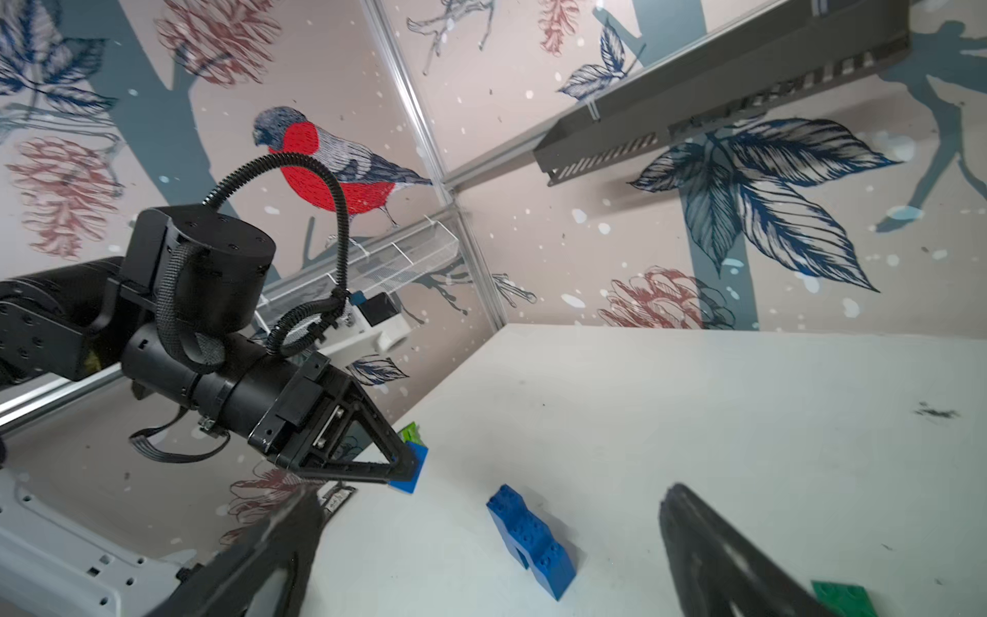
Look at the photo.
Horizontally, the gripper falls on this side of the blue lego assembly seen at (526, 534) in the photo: left
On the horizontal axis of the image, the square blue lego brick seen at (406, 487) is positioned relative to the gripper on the left.
